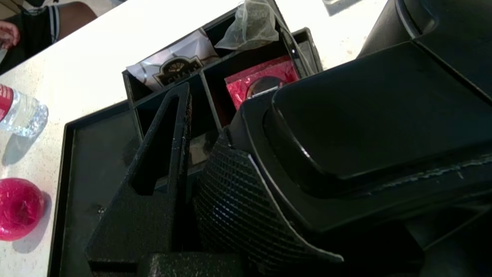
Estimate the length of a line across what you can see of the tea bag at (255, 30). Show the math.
Actual size ≈ 4.1 cm
Edges: (234, 19), (277, 41)
Apparent size = √((277 - 234)² + (41 - 19)²) = 48 px
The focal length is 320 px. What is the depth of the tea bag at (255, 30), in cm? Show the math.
Distance = focal length × actual size / apparent size = 320 × 4.1 / 48 = 27.3 cm
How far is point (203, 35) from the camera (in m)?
0.304
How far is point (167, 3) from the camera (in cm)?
52.0
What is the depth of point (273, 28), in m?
0.263
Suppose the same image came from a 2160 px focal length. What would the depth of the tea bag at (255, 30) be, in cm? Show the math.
Distance = focal length × actual size / apparent size = 2160 × 4.1 / 48 = 184.5 cm
